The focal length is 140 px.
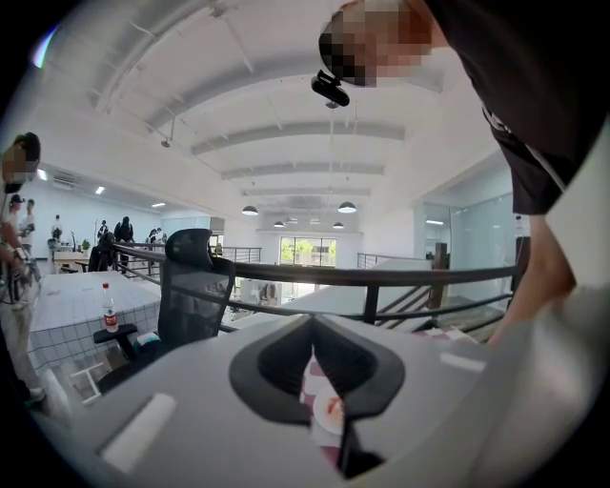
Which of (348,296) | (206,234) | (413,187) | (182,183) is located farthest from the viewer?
(182,183)

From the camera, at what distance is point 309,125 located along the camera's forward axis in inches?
104.42

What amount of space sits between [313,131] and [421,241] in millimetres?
3529

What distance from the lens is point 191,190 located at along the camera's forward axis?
3302 mm

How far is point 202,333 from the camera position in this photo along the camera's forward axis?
460 millimetres

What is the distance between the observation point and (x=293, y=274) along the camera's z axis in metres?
0.66

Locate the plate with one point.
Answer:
[320,416]

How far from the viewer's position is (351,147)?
3126mm

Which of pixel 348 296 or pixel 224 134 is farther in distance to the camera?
pixel 224 134

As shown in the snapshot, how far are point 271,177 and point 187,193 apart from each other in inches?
104.45

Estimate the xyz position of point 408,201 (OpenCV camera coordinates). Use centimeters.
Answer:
(229.2, -100.2, 286.4)

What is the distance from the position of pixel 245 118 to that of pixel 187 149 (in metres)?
1.97

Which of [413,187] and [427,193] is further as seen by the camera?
[413,187]

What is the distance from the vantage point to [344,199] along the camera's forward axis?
566.3cm

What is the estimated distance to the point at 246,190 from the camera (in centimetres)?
543.0

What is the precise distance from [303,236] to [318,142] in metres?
3.59

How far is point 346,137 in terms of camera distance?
2796mm

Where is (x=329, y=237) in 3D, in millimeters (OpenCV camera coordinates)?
(831, -290, 5806)
